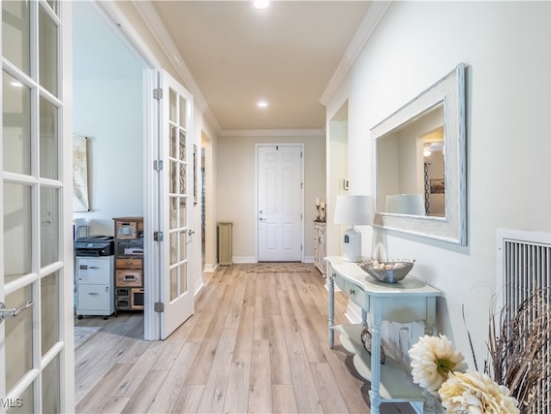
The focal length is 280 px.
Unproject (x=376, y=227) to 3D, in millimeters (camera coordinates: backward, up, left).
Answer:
(-2345, -169, -830)

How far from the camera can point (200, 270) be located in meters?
4.14

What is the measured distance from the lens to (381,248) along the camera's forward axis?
2.25m

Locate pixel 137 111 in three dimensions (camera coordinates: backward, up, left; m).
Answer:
(-3.29, 1.14, 1.65)

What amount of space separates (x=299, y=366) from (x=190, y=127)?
250 cm

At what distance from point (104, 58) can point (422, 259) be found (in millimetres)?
3367

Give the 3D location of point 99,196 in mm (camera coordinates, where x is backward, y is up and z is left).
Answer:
(-3284, 128, 2123)

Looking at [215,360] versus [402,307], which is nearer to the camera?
[402,307]

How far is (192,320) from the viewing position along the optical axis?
290cm

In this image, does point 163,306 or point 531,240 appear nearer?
point 531,240

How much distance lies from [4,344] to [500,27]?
2.07m

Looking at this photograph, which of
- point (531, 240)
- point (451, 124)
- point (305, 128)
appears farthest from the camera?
point (305, 128)

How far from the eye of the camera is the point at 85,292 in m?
2.86

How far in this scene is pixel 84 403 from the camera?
165cm

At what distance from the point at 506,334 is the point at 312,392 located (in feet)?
4.39

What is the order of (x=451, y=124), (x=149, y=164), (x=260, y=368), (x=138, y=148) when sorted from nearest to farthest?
(x=451, y=124) → (x=260, y=368) → (x=149, y=164) → (x=138, y=148)

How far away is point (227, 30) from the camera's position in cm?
239

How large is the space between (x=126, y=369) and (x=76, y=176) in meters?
2.30

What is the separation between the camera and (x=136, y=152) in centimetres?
330

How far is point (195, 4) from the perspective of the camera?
2.08 meters

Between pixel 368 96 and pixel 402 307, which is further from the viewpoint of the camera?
pixel 368 96

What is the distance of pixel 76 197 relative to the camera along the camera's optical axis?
3.20 m

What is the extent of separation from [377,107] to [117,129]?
2.90 meters
